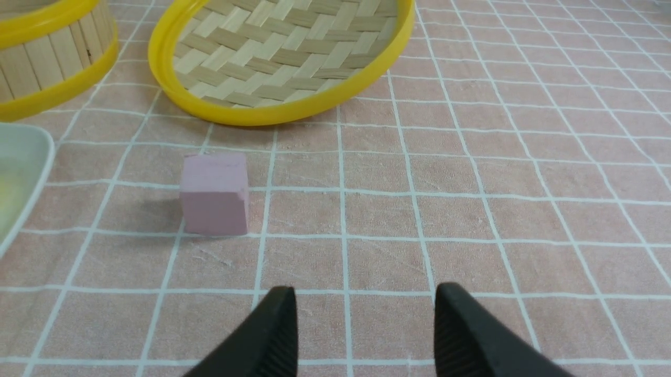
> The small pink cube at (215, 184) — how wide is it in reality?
3.6 cm
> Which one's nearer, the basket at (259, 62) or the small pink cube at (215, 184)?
The small pink cube
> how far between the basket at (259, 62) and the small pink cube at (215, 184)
18.1 cm
